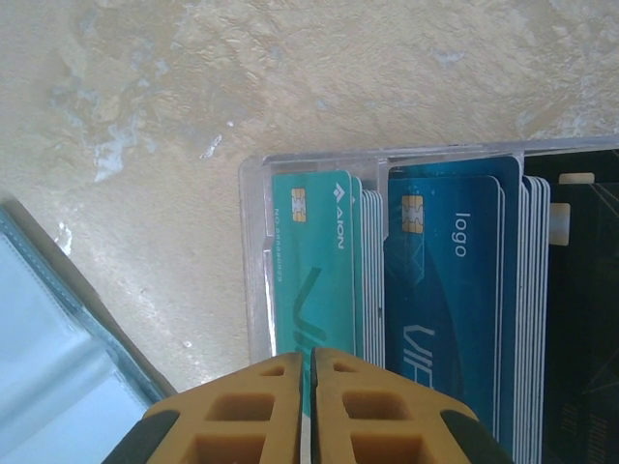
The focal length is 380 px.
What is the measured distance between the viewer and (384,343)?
0.106 m

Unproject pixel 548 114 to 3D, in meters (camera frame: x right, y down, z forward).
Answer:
(0.094, -0.045, 0.146)

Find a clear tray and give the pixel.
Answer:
(253,261)

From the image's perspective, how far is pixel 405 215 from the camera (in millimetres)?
114

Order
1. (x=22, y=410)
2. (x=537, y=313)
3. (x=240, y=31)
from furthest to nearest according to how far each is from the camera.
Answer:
(x=22, y=410)
(x=240, y=31)
(x=537, y=313)

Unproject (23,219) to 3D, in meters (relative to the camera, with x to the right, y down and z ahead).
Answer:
(-0.123, -0.004, 0.164)

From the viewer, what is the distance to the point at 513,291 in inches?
3.48

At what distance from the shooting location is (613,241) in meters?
0.088

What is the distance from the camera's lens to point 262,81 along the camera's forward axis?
15.1 cm

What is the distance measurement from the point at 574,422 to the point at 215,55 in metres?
0.168

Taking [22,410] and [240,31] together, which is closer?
[240,31]

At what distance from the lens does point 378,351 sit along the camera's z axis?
0.107 meters

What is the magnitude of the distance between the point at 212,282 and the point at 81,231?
0.061 metres

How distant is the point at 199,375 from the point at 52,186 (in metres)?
0.104

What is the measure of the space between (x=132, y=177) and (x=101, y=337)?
71 mm

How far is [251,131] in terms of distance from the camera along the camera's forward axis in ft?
0.505

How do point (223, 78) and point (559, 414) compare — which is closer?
point (559, 414)

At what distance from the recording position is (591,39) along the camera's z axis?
14.2cm
